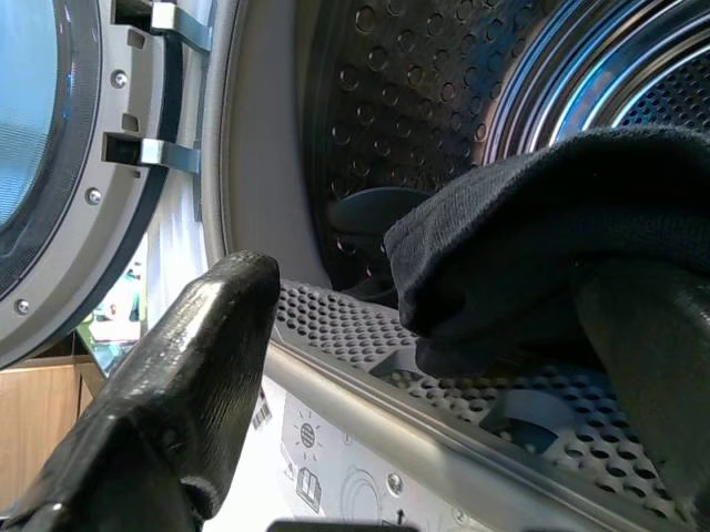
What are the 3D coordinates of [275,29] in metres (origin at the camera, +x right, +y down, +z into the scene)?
(-0.056, -0.162, 0.307)

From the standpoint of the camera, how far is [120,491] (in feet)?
0.191

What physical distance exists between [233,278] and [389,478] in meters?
0.118

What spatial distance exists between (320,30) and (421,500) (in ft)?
1.164

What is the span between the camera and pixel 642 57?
53.3 cm

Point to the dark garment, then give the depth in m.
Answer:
(531,223), 0.087 m

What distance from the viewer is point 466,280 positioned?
10.2 cm

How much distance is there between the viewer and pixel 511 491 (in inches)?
4.57

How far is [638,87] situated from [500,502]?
59.5 centimetres

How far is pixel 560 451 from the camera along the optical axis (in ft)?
0.386

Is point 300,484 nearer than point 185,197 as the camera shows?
Yes

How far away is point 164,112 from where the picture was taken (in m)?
0.290

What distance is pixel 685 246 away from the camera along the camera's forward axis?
7.5 centimetres

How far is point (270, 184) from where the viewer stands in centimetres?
33.4

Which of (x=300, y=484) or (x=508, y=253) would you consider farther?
(x=300, y=484)

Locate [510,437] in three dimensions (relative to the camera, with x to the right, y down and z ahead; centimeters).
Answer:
(4.4, 5.1, 12.7)

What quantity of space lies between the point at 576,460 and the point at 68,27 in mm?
347
